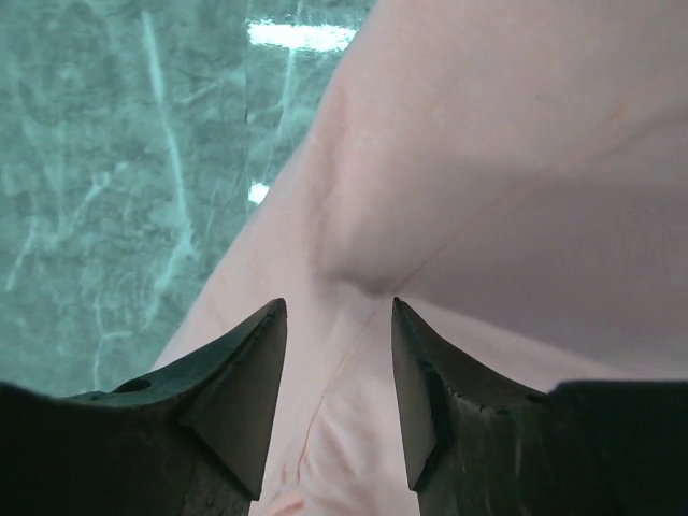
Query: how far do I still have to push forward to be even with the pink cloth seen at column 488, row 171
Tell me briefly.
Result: The pink cloth: 2.7 cm.
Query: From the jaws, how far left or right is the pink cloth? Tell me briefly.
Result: Something like 4.9 cm to the right.
